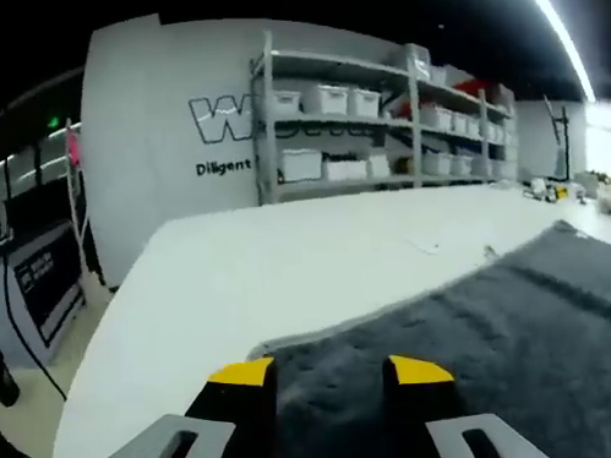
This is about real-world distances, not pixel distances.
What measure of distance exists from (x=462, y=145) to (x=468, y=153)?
0.721 ft

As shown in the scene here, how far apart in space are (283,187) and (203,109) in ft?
3.76

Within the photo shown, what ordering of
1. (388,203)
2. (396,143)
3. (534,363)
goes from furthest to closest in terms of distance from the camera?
(396,143)
(388,203)
(534,363)

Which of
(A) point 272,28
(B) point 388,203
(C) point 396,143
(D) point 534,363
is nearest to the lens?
(D) point 534,363

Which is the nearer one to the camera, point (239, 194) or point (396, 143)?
point (239, 194)

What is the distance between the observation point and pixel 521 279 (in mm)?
228

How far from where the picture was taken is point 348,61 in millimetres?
1971

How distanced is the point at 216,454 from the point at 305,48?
10.258 ft

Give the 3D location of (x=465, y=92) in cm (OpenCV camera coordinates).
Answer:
(275.5, -248.4, 349.5)

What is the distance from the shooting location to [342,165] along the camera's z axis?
247.2 cm

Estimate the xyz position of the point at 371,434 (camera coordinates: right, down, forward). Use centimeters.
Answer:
(3.2, 10.6, 10.1)

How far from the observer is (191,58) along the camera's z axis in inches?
77.43

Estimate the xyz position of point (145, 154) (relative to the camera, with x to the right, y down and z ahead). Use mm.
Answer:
(-1417, -665, 1914)

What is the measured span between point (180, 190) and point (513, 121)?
5.79 meters

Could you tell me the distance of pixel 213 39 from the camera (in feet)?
6.56

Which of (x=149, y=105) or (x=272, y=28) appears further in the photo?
(x=272, y=28)

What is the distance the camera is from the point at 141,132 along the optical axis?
1.85 m

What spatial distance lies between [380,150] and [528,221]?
8.716ft

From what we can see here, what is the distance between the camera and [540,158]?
3.72 metres

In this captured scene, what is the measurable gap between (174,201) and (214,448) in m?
2.52

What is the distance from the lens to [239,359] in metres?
0.18

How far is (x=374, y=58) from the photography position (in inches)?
107.11

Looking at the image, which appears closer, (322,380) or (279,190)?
(322,380)
